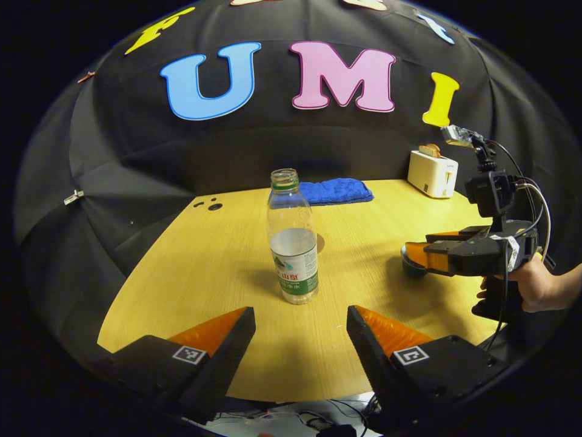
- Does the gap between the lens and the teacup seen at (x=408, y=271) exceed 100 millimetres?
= yep
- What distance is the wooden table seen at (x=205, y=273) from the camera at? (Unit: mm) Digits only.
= 361
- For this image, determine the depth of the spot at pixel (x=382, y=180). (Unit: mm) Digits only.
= 751
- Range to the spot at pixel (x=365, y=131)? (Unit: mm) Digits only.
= 598
